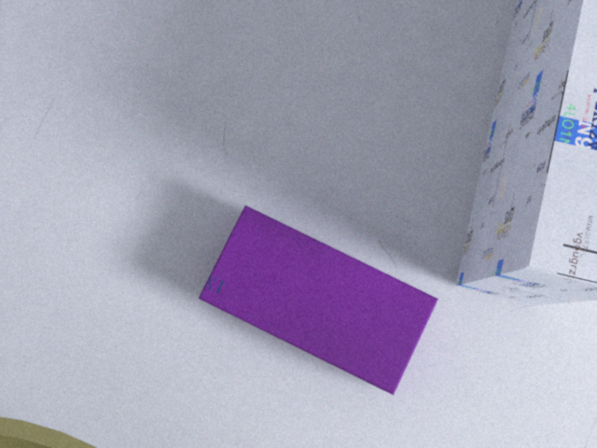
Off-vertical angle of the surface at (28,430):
90 deg
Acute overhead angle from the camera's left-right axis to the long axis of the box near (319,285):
26 deg
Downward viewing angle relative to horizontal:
83 deg
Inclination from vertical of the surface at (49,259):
90 deg
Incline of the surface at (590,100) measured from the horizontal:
0 deg
